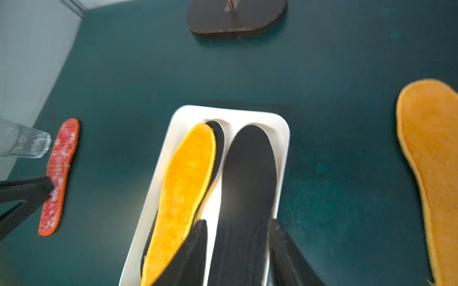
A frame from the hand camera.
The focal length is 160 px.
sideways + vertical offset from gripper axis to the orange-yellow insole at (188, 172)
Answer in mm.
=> Move the gripper 72 millimetres left and 64 millimetres down.
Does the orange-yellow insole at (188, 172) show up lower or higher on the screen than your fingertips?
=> The orange-yellow insole at (188, 172) is higher in the 2D image.
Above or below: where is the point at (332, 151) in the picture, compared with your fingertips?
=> In the picture, the point at (332, 151) is above the fingertips.
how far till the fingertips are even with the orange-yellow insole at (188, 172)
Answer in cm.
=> The orange-yellow insole at (188, 172) is 13.9 centimetres ahead.
